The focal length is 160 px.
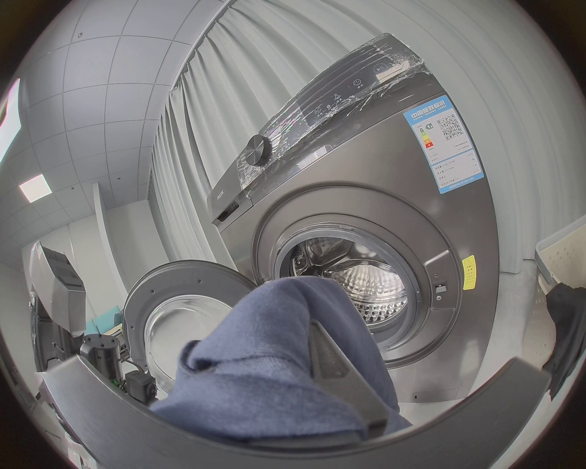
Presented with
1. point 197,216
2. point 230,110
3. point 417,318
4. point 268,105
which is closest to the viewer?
point 417,318

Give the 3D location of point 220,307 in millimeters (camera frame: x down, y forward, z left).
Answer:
(181, 353, 182)

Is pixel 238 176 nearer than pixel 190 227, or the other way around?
pixel 238 176

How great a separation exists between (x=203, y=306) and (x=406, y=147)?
489 mm

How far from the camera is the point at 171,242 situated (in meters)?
2.061

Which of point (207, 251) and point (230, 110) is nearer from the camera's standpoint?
point (230, 110)

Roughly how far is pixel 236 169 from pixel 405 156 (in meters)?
0.326

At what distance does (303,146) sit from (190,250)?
1827mm

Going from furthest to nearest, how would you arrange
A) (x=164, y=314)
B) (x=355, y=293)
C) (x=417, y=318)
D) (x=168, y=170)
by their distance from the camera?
(x=168, y=170)
(x=355, y=293)
(x=164, y=314)
(x=417, y=318)

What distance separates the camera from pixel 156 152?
163.8 centimetres

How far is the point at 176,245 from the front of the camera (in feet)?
6.309

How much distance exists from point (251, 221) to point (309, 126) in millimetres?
236

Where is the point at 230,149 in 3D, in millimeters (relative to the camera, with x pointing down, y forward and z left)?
(-605, 1007, 451)

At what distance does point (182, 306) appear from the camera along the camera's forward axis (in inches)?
12.53

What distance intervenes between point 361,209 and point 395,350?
0.304 m

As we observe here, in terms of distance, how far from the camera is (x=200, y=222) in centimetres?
123.6

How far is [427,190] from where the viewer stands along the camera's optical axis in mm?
157

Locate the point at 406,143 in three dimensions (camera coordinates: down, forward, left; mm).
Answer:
(-112, 152, -138)

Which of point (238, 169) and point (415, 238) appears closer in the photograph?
point (415, 238)

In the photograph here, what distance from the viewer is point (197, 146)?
1183mm

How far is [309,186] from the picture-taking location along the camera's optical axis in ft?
0.820

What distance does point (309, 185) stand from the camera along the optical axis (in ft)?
0.816

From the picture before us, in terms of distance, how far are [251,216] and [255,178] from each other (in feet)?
0.309
